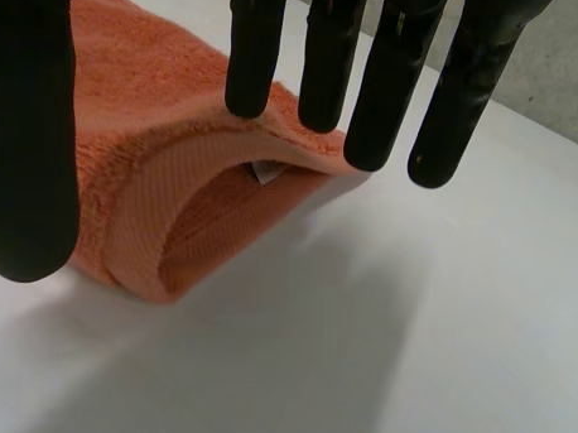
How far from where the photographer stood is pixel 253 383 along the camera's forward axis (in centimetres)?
13.5

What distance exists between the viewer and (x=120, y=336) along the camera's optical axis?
129 millimetres

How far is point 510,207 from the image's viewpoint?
1.022 feet

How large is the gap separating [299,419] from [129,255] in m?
0.064

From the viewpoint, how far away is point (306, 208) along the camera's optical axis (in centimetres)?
21.9

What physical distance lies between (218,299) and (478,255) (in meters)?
0.145

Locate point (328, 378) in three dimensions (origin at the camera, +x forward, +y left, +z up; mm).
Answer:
(148, -12, -48)

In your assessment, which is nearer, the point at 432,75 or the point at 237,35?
the point at 237,35

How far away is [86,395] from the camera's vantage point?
112 millimetres

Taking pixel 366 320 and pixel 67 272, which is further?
pixel 366 320

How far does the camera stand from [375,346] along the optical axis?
16.7cm

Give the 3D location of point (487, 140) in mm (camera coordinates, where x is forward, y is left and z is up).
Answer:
(421, -162, 62)

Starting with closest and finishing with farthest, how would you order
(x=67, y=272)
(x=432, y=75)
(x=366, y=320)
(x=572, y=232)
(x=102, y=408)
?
(x=102, y=408) < (x=67, y=272) < (x=366, y=320) < (x=572, y=232) < (x=432, y=75)

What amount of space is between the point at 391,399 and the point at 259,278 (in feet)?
0.188

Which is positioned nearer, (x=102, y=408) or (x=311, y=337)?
(x=102, y=408)

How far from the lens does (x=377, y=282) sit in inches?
7.74

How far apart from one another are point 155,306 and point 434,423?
0.299 ft

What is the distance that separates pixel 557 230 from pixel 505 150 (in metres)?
0.120

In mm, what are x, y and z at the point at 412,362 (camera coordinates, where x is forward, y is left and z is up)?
(168, -41, -49)

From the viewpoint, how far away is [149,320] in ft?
0.452

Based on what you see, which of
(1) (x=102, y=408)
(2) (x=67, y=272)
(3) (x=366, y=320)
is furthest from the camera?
(3) (x=366, y=320)

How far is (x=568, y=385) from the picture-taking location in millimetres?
194

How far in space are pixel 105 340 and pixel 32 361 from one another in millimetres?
19
